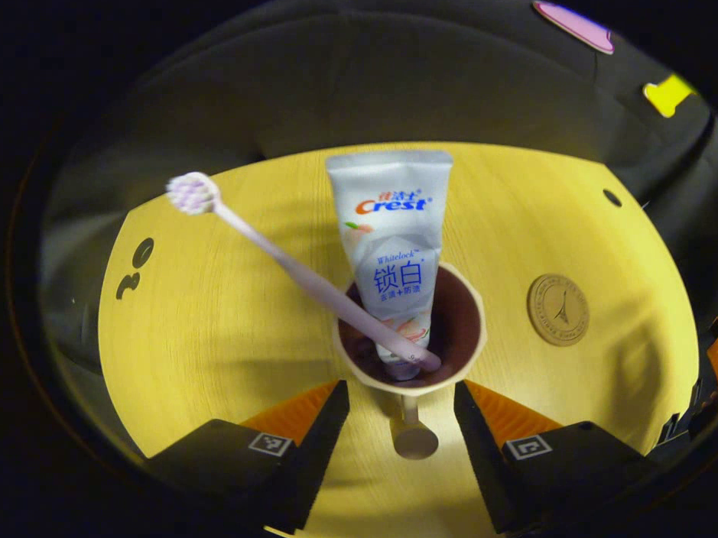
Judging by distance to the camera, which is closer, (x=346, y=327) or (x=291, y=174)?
(x=346, y=327)

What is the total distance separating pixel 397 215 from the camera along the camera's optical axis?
0.084m

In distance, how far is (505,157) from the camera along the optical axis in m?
0.302

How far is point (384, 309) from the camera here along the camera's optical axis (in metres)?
0.109

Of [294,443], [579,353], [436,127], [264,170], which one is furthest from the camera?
[264,170]

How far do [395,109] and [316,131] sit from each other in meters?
0.103

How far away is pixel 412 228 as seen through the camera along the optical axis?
3.41 inches

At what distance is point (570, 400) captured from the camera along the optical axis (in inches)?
5.59

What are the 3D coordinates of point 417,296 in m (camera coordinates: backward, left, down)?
(-0.106, -0.026, 0.014)

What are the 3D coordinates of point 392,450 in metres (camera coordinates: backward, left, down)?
(-0.148, -0.018, 0.169)

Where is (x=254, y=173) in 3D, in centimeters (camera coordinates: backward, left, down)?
(-30.4, 15.5, -15.3)

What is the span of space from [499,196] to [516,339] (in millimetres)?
202

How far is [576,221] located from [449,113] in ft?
0.820

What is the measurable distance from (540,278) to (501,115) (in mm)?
260

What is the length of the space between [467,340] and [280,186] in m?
0.284

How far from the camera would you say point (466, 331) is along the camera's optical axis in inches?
4.56

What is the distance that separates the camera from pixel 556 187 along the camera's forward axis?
0.896 ft

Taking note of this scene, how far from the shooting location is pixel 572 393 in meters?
0.145

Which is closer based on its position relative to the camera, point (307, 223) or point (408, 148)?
point (307, 223)

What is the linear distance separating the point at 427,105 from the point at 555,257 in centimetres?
26.3

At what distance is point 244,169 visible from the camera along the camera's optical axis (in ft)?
1.018

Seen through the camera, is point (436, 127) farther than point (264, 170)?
No

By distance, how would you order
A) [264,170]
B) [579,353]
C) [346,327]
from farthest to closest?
[264,170], [579,353], [346,327]
